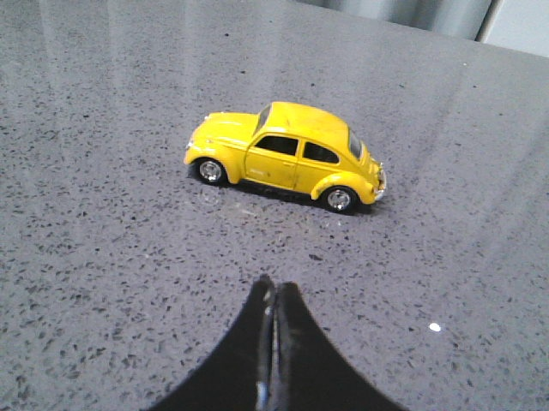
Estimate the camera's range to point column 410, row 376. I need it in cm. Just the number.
15.3
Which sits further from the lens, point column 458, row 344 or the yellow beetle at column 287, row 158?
yellow beetle at column 287, row 158
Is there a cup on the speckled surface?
No, there is no cup on it.
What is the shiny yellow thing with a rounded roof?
a toy car
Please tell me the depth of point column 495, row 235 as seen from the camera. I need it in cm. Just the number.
22.9
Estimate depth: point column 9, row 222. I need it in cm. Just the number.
17.9
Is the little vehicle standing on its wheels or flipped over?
standing on its wheels
